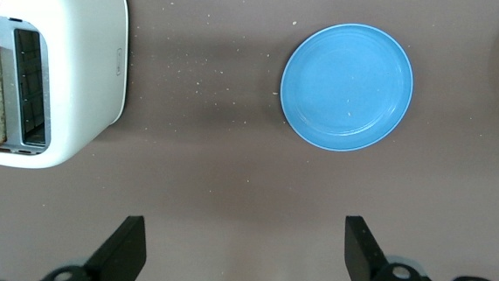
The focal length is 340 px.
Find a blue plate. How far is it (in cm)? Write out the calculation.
Pixel: (347, 78)
Endpoints: (299, 134), (393, 40)
Size in pixels = sqrt((393 - 299)^2 + (134 - 40)^2) = 133 px
Real size: about 19.8 cm
Distance from the camera = focal length * real size / size in pixels = 340 * 19.8 / 133 = 50.6 cm
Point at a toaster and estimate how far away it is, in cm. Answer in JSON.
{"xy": [58, 17], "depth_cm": 33.2}
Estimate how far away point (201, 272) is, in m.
0.638
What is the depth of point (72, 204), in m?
0.587
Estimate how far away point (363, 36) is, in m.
0.494
